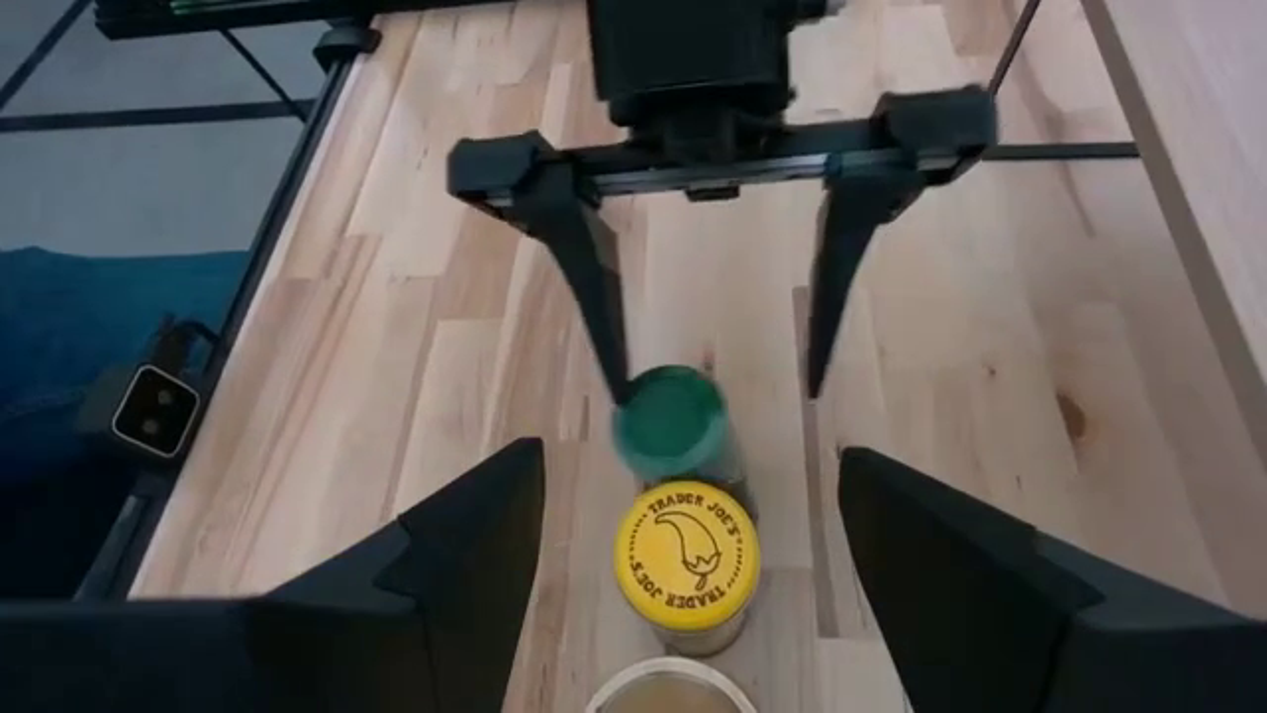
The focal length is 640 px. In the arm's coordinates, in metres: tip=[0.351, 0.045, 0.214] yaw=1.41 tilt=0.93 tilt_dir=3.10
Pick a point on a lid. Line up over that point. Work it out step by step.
Lid: pixel (687, 553)
Going straight down, the gripper lands at: (723, 606)
Error right in the picture ≈ -0.010 m
Error up in the picture ≈ 0.016 m
Picture right, in the arm's axes = (cos(yaw), sin(yaw)) = (cos(1.41), sin(1.41)) = (0.160, 0.987)
Picture up, in the arm's axes = (-sin(yaw), cos(yaw)) = (-0.987, 0.160)
Move = error right · picture right + error up · picture up = -0.010 · (0.160, 0.987) + 0.016 · (-0.987, 0.160) = (-0.017, -0.007) m
Target = tip + move = (0.351, 0.045) + (-0.017, -0.007) = (0.334, 0.038) m
Length of the move = √((-0.017)² + (-0.007)²) = 0.018 m
Already lined up (within 0.02 m)? 0.018 < 0.02, so yes
